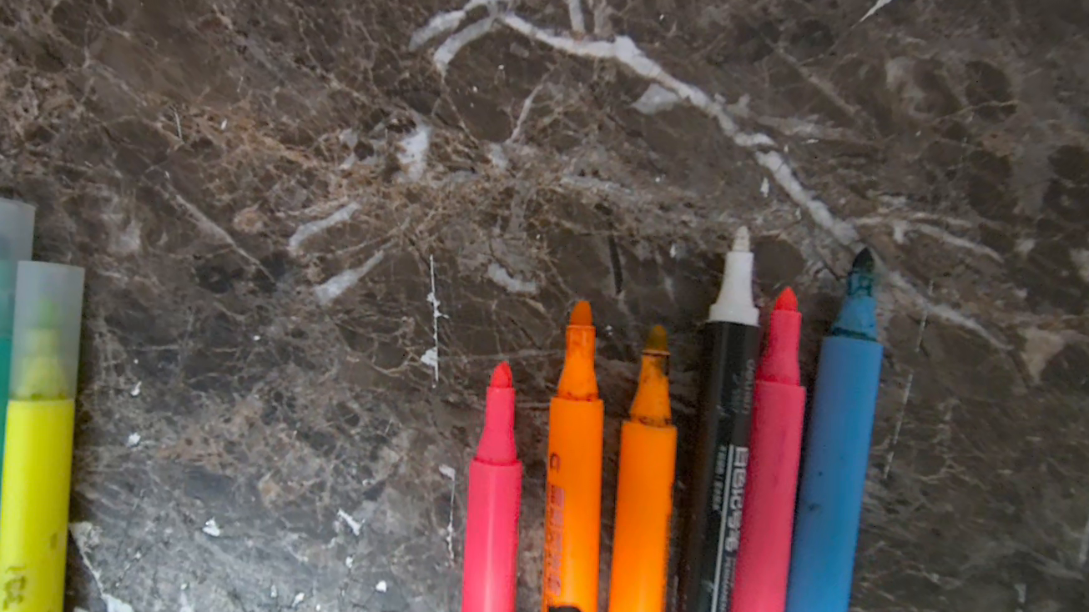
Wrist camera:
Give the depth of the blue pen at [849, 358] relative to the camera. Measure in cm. 15.7cm
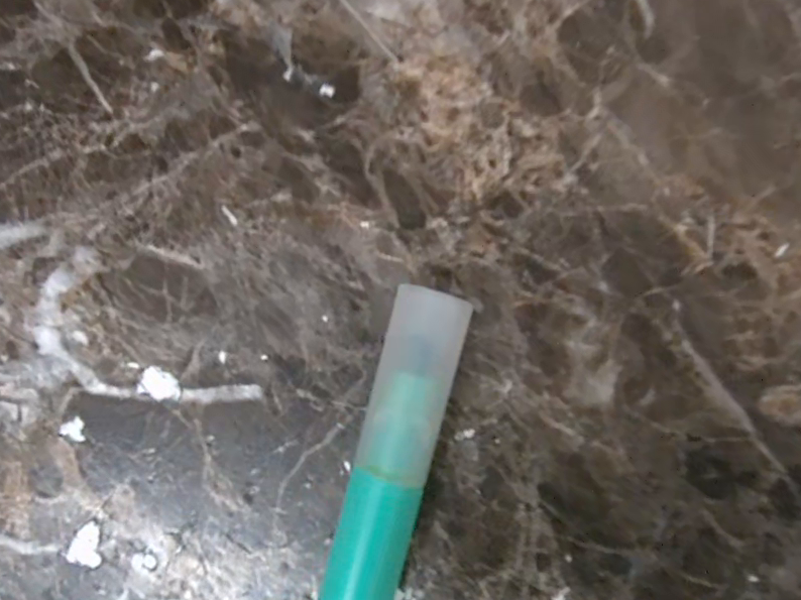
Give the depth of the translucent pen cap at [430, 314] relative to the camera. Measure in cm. 13.1cm
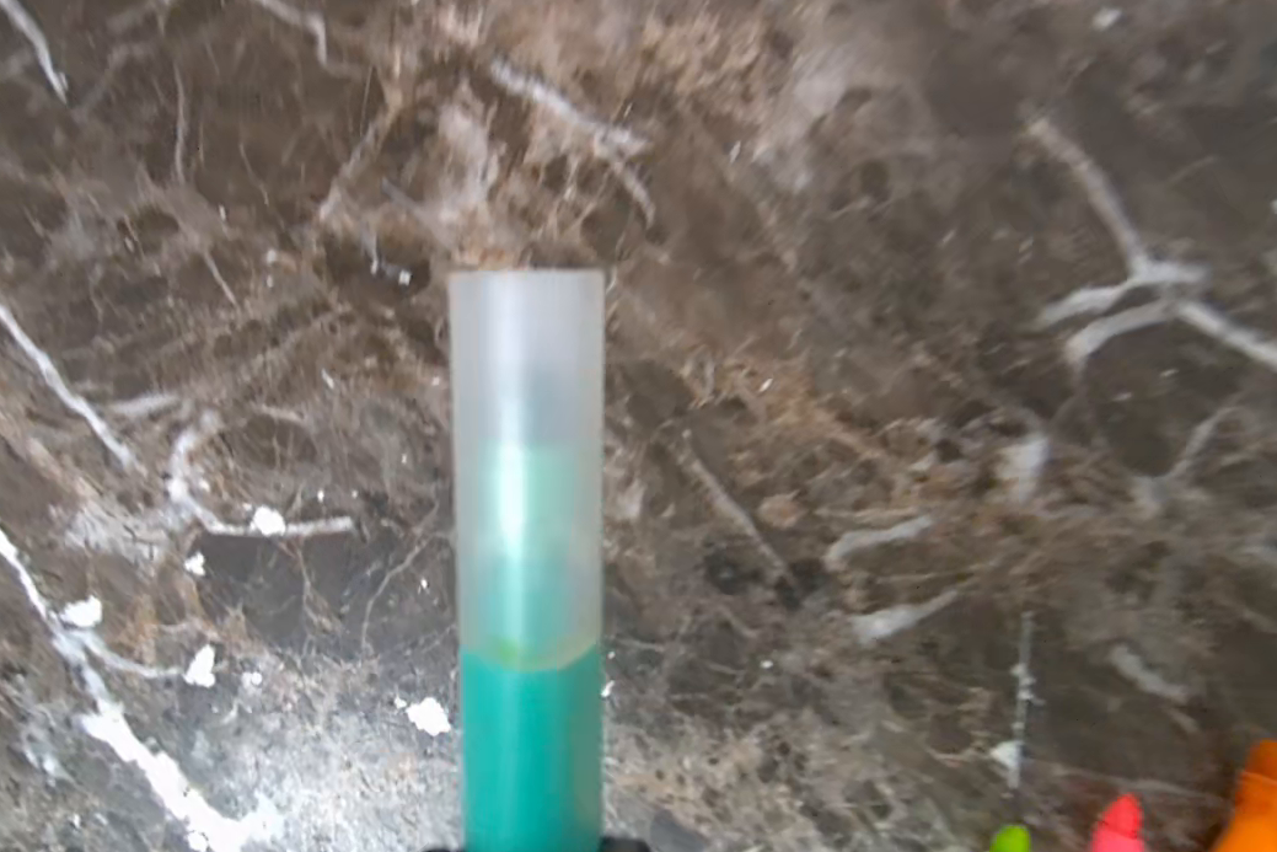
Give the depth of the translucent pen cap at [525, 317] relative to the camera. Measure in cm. 7.5cm
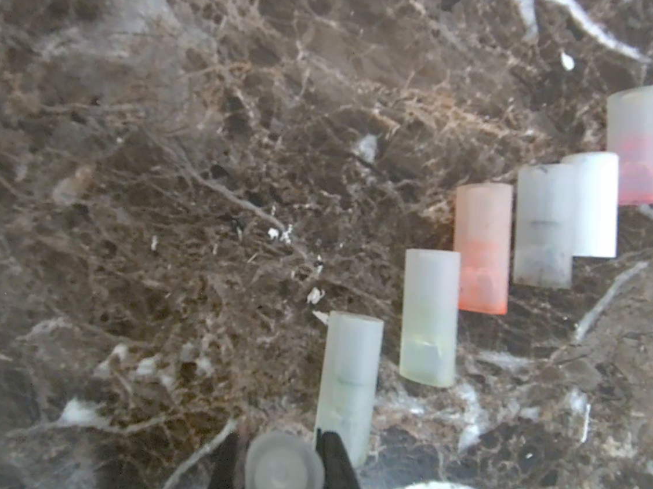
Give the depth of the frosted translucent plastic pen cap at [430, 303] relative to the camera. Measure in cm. 11.1cm
